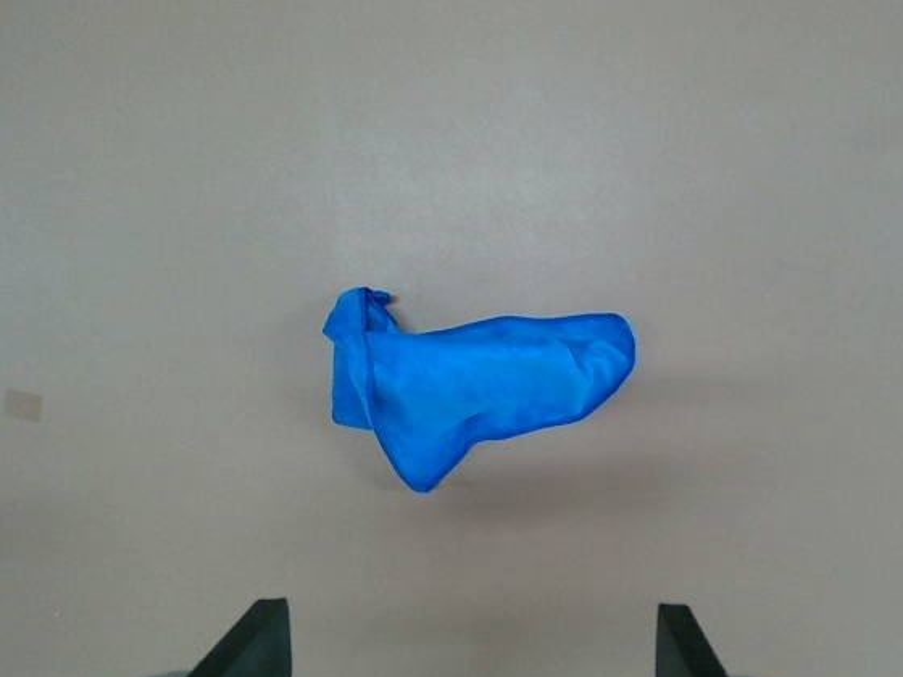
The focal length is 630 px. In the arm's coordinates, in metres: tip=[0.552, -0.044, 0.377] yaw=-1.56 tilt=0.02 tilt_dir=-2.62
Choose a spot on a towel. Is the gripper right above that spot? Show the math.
Towel: at (436, 394)
Going straight down, the gripper lands at: (497, 402)
Error right in the image ≈ -0.050 m
Error up in the image ≈ 0.009 m
Image right, in the arm's axes = (cos(yaw), sin(yaw)) = (cos(-1.56), sin(-1.56)) = (0.011, -1.000)
Image up, in the arm's axes = (-sin(yaw), cos(yaw)) = (1.000, 0.011)
Move = error right × image right + error up × image up = -0.050 × (0.011, -1.000) + 0.009 × (1.000, 0.011) = (0.008, 0.050) m
Target = tip + move = (0.552, -0.044) + (0.008, 0.050) = (0.560, 0.006) m
Length of the move = √(0.008² + 0.050²) = 0.051 m
Lined up (within 0.02 m)? 0.051 ≥ 0.02, so no
